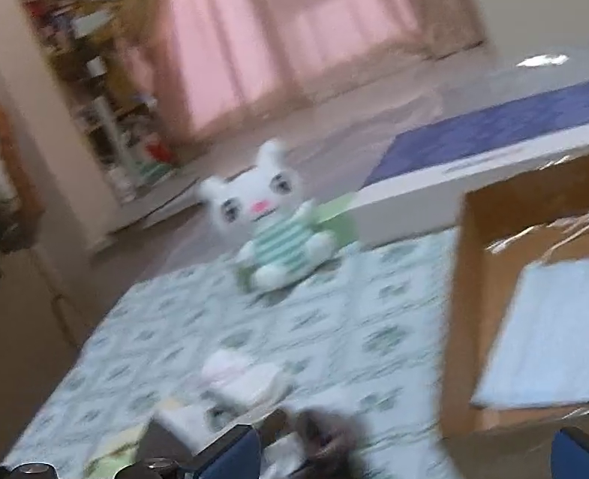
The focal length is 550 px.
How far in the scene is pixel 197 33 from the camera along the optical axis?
7.493 ft

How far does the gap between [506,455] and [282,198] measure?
48.8 centimetres

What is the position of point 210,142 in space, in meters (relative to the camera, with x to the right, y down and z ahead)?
(-0.378, -0.429, 2.452)

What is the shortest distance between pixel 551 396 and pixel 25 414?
163.2 centimetres

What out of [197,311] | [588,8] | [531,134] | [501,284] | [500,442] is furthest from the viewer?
[588,8]

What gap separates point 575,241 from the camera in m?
0.488

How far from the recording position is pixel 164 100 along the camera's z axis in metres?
2.417

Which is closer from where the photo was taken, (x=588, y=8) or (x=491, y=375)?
(x=491, y=375)

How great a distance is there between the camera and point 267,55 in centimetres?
224.7

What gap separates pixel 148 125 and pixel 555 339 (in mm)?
2263

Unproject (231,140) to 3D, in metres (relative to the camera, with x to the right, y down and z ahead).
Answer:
(-0.273, -0.415, 2.348)

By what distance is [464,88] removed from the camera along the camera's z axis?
1.229m

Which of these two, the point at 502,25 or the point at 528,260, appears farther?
the point at 502,25

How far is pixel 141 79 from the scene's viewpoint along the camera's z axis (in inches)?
94.33

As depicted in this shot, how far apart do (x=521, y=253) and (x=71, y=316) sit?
1.640m

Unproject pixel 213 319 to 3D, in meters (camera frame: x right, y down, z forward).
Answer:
(-0.109, 0.104, 0.740)

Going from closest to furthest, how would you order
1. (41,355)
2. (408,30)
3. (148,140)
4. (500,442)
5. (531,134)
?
(500,442)
(531,134)
(41,355)
(408,30)
(148,140)

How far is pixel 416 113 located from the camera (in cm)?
123.3

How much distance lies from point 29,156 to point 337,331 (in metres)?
1.620

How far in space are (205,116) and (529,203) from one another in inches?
80.80

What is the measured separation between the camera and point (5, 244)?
1.265 m

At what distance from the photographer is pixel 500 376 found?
1.252ft

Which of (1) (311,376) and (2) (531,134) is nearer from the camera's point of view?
(1) (311,376)
